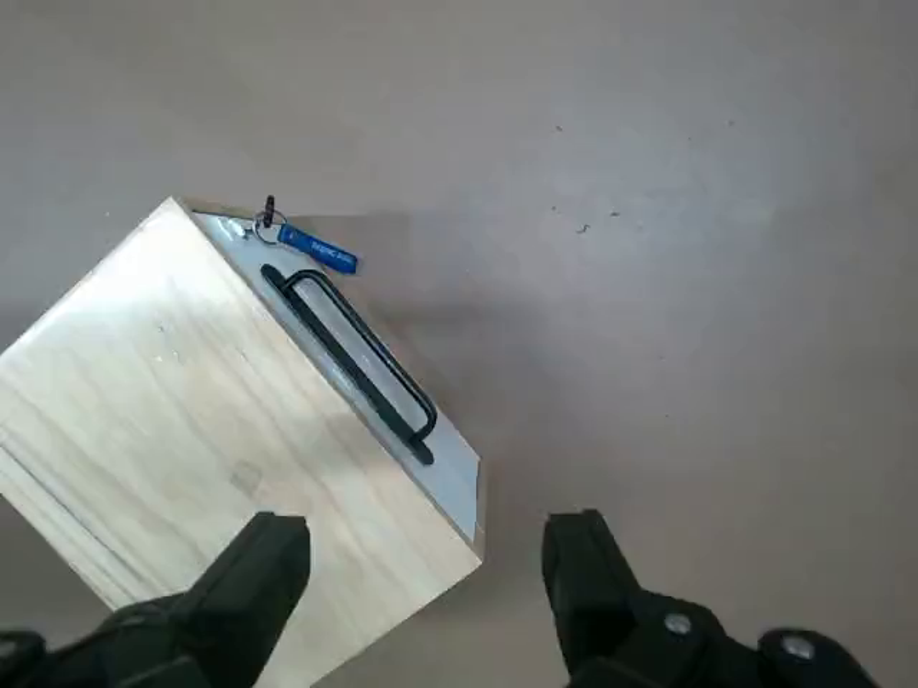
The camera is 59 centimetres above the floor.
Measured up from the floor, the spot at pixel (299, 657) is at 21 centimetres.
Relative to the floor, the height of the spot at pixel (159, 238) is 21 centimetres.
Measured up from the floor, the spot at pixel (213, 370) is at 21 centimetres.
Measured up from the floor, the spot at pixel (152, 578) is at 21 centimetres.
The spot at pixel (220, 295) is 21 centimetres above the floor.
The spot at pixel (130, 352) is 21 centimetres above the floor.
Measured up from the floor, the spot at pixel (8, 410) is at 21 centimetres.
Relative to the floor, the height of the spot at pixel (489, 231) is 0 centimetres.
